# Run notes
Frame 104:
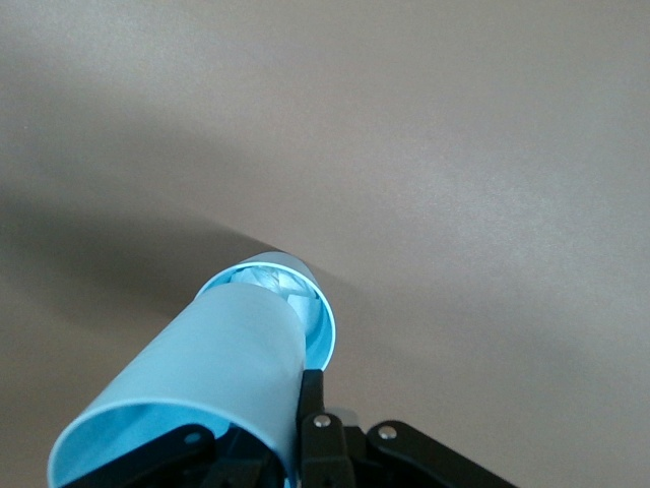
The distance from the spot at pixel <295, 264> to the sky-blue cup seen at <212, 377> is 14.6cm.
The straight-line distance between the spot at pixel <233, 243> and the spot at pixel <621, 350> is 30.3cm.
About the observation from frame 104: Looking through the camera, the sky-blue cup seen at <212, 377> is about 10.5cm away.
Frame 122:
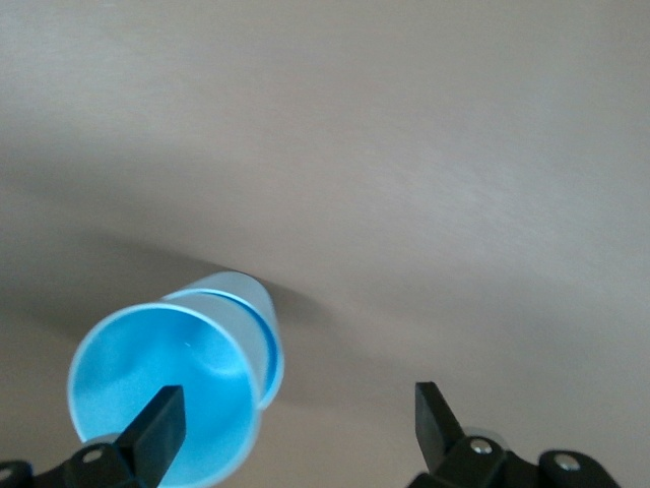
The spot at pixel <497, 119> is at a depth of 26.5cm.
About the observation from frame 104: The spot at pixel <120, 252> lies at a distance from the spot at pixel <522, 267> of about 28.8cm.
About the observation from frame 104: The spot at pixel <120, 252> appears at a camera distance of 27.5cm.
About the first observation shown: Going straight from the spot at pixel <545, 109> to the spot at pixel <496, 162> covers 4.8cm.
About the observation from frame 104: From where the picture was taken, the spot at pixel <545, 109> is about 26.5cm away.
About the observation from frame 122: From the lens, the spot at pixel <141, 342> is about 21.6cm away.
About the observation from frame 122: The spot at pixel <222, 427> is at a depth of 20.7cm.
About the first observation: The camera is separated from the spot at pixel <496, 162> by 27.0cm.
